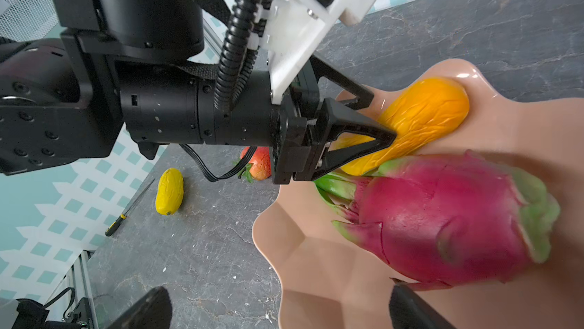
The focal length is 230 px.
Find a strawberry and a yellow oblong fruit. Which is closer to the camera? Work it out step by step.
Strawberry: at (257, 171), depth ~ 34.7 cm
Yellow oblong fruit: at (171, 182), depth ~ 47.3 cm
Compare the depths: 34.7 < 47.3
Closer to the camera: strawberry
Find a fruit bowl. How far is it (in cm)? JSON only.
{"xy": [538, 321], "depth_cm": 12.3}
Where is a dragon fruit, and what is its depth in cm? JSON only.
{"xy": [453, 217], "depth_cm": 13.4}
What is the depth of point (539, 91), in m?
0.22
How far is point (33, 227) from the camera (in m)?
0.59
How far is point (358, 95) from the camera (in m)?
0.23
